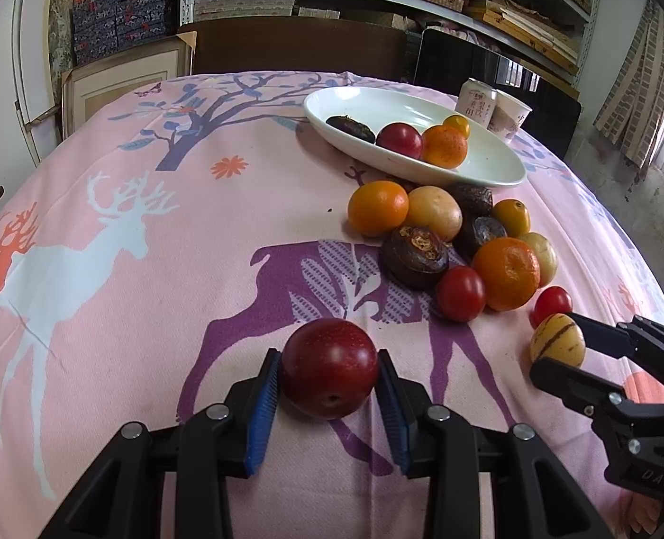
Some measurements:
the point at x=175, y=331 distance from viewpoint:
12.7 centimeters.
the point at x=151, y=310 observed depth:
13.2 centimeters.
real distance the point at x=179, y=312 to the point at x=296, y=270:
6.9 centimeters.
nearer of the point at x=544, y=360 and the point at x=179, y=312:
The point at x=544, y=360.
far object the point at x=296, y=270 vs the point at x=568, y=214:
The point at x=568, y=214.
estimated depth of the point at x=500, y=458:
6.1 centimeters.
